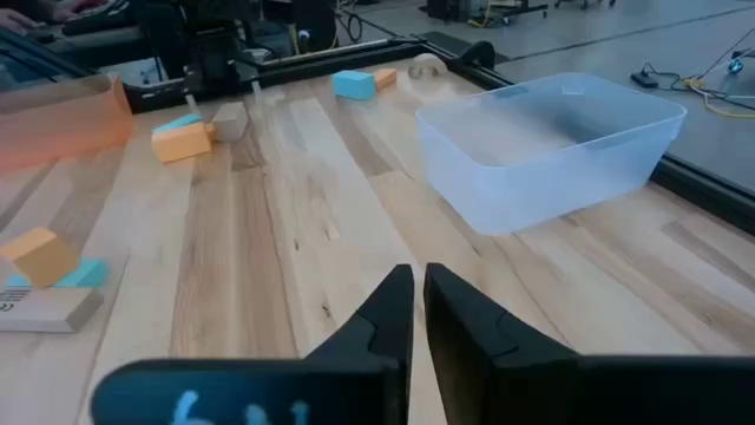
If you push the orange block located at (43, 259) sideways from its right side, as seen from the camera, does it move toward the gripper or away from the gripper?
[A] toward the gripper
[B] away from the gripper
[B]
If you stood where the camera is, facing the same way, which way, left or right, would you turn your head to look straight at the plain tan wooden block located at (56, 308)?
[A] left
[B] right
[A]
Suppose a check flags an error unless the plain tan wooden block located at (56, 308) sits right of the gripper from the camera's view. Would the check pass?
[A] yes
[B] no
[B]
